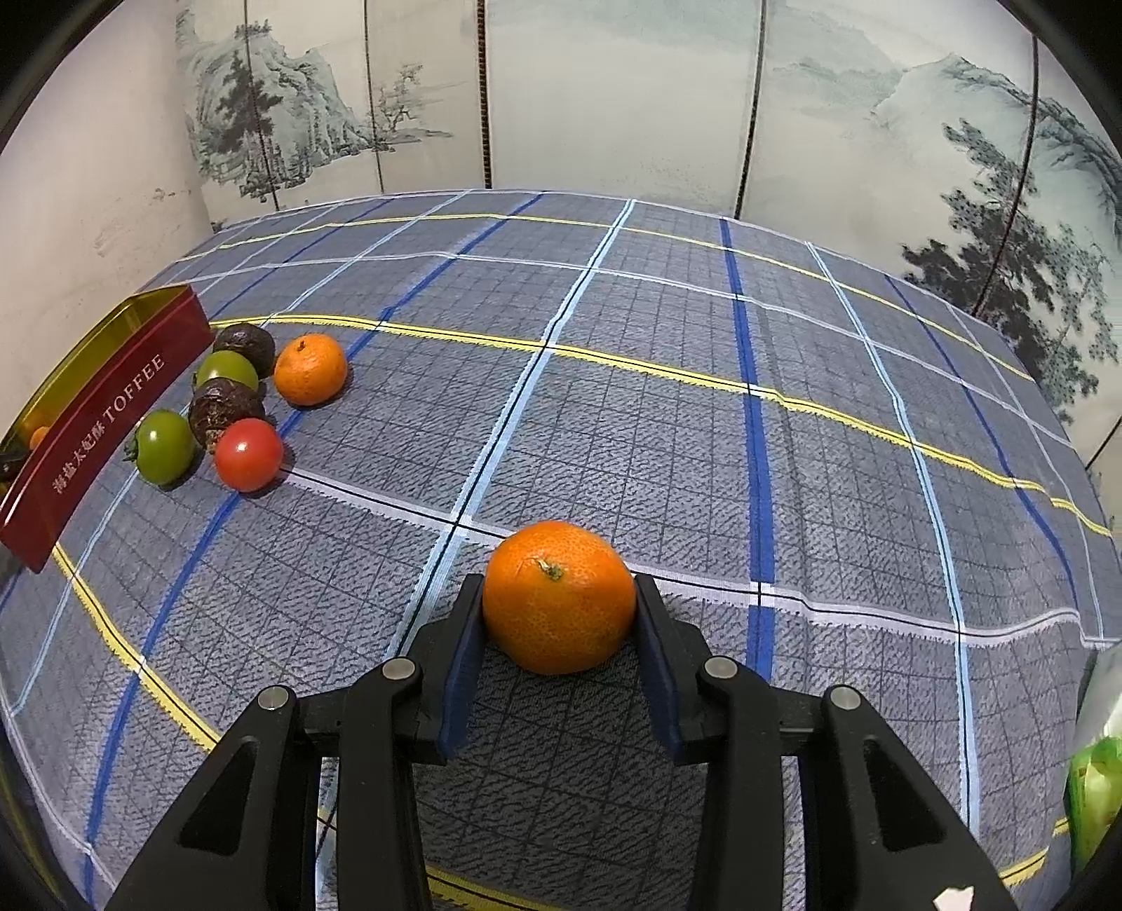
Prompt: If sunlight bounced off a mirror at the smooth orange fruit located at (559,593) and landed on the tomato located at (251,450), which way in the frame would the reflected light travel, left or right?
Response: Left

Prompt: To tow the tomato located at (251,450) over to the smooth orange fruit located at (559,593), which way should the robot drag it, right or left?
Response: Right

